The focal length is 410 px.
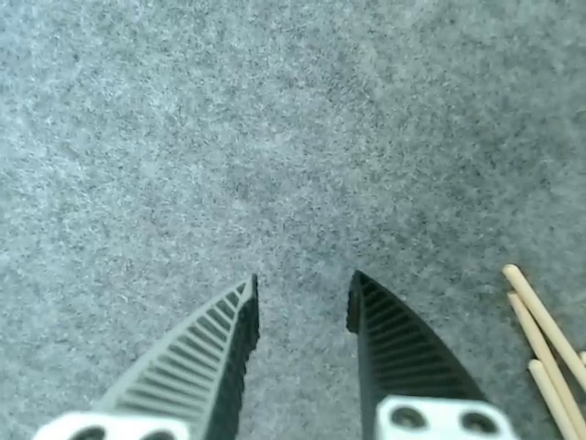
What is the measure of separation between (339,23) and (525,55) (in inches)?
2.98

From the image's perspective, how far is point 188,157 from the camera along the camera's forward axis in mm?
165

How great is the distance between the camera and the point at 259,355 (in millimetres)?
173

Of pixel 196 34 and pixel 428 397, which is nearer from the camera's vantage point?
pixel 428 397

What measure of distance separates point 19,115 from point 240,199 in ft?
0.301

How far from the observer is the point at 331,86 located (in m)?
0.165

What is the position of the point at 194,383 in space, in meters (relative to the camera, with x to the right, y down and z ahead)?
(-0.020, 0.033, 0.085)

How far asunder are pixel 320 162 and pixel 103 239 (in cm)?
9.3

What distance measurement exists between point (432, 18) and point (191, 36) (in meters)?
0.094

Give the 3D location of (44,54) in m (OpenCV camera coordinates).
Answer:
(-0.096, -0.064, 0.160)

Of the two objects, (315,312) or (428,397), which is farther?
(315,312)

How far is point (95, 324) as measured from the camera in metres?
0.170

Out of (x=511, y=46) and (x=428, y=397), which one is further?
(x=511, y=46)

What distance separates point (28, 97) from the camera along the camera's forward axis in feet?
0.530

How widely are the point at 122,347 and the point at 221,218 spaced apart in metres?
0.068

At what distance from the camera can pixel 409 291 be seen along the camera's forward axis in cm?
17.3

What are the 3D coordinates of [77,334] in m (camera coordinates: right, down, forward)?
(-0.088, 0.046, 0.170)

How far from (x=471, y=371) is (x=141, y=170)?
0.529ft

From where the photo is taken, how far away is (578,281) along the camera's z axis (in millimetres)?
176

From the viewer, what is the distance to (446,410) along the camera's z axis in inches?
2.95

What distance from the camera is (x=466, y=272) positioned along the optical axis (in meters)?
0.173
